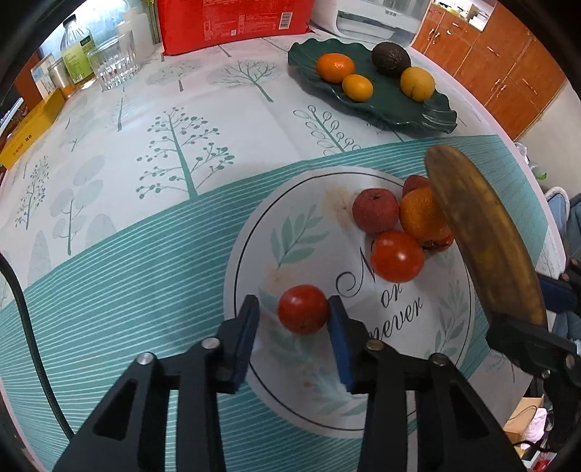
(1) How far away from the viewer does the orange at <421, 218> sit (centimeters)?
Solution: 11.3 centimeters.
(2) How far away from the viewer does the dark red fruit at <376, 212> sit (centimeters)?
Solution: 12.9 centimeters.
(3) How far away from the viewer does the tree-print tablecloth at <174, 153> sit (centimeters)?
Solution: 16.0 centimeters.
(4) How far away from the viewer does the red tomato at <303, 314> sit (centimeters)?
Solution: 10.7 centimeters.
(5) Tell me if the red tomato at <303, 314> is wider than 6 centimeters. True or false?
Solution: False.
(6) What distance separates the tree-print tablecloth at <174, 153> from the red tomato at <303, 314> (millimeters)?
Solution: 162 millimeters.
